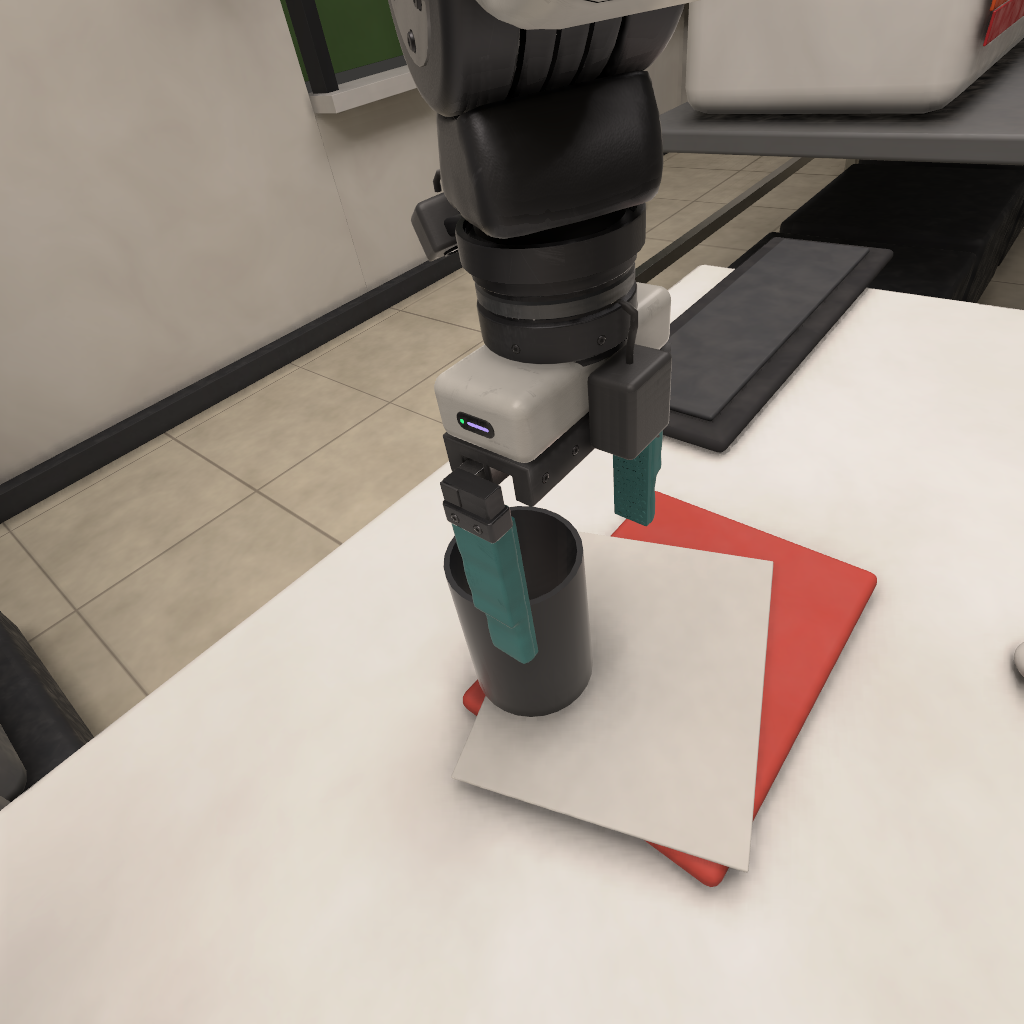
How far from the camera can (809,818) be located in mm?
402

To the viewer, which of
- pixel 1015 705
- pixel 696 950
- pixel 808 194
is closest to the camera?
pixel 696 950

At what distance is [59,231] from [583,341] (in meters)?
2.464

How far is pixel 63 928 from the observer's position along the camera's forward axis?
0.415 m

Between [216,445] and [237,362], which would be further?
[237,362]

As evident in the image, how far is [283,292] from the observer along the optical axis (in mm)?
2638

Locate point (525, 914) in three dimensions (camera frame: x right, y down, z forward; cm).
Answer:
(0.8, 25.3, 38.4)

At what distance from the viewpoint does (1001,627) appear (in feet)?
1.588

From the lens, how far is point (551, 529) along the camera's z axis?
439 millimetres

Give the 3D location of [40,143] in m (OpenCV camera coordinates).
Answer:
(-1.449, -1.132, 1.876)

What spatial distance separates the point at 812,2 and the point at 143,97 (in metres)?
2.032

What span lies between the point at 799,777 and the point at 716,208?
3.655 metres

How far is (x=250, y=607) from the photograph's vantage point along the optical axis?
1638mm

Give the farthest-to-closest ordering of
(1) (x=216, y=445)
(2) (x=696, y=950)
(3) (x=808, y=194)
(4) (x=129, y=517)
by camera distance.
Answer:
(3) (x=808, y=194)
(1) (x=216, y=445)
(4) (x=129, y=517)
(2) (x=696, y=950)

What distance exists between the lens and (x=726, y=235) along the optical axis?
3101mm

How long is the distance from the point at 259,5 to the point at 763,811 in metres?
2.896

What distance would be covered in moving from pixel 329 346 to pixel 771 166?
3029 mm

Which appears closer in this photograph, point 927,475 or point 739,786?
point 739,786

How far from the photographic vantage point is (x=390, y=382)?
2.449 metres

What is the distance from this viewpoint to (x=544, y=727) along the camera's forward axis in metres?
0.452

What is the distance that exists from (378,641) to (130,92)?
235.9 centimetres

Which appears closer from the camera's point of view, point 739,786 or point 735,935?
point 735,935

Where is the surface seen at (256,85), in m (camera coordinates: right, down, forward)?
(-0.951, -1.588, 2.273)
